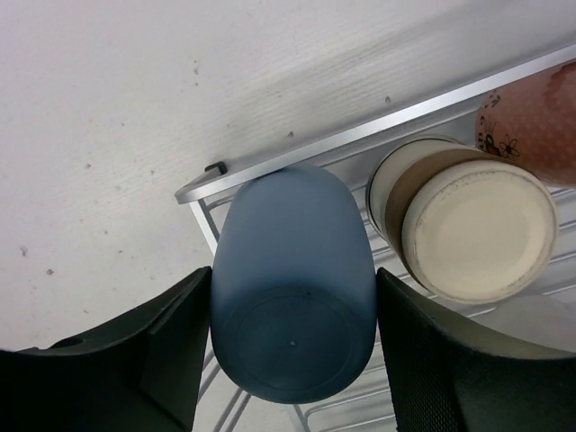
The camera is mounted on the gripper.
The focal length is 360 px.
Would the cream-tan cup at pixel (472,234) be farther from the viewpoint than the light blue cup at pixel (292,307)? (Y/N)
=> Y
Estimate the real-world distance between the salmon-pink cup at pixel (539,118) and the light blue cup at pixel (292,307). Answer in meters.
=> 0.149 meters
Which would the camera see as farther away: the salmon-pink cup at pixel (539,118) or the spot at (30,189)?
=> the spot at (30,189)
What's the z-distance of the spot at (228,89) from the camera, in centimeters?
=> 26.1 centimeters
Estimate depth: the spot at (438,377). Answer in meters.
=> 0.076 meters
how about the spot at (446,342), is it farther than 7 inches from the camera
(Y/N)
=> N
